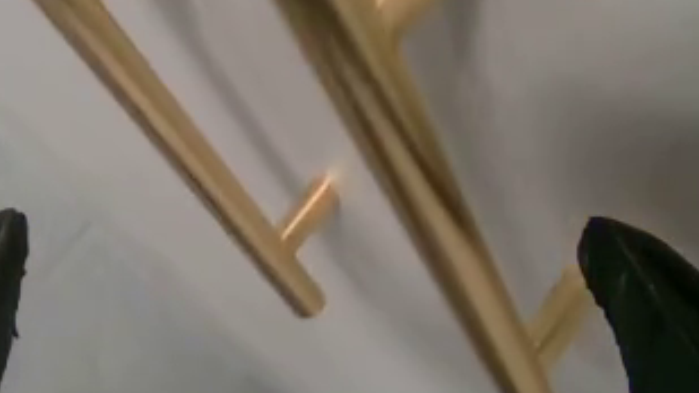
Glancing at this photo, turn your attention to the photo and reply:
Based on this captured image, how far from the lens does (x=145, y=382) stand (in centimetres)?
63.9

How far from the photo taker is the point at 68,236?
54.5 centimetres

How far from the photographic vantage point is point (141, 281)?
1.976 ft

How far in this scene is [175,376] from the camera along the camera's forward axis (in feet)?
2.161

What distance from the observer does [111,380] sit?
24.22 inches

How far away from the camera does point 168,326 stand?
636 mm

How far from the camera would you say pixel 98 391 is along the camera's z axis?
0.610 meters

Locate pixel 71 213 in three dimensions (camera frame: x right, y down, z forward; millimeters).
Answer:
(-210, 13, 540)

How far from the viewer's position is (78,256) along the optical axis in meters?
0.555

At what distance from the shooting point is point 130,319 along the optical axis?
0.605m
